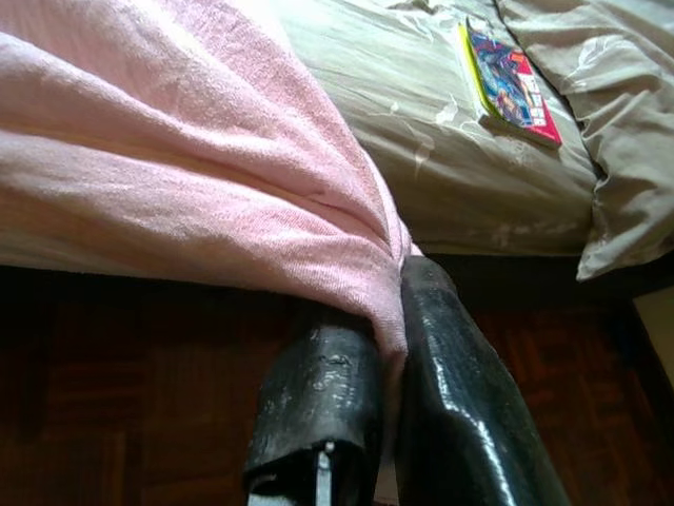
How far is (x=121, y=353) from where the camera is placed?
79.5cm

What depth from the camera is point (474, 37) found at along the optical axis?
2.254 feet

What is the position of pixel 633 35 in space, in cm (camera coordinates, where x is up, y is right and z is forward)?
(37.8, 52.7, 73.2)

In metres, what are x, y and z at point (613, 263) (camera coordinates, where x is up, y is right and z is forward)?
(-0.018, 0.415, 0.619)

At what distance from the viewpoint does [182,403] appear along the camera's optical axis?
0.805 m

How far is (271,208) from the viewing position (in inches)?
2.74

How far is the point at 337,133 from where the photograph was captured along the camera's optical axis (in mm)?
89

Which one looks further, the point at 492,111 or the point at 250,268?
the point at 492,111

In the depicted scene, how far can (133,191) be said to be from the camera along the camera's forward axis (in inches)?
2.65

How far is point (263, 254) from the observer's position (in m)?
0.062

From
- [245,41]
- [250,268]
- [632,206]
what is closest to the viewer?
[250,268]

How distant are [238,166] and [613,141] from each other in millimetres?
711

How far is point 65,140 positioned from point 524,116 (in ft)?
2.208

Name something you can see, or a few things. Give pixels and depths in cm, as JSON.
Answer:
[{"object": "colourful book", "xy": [509, 81], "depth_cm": 65.6}, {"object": "pink blanket", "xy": [180, 180], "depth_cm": 7.0}, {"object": "bare sheet", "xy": [454, 158], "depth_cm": 57.5}]

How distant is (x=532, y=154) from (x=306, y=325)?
0.658m

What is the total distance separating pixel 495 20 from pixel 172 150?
847 millimetres

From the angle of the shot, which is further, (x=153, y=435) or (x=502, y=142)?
(x=153, y=435)

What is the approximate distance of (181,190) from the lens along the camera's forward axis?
6.8 centimetres
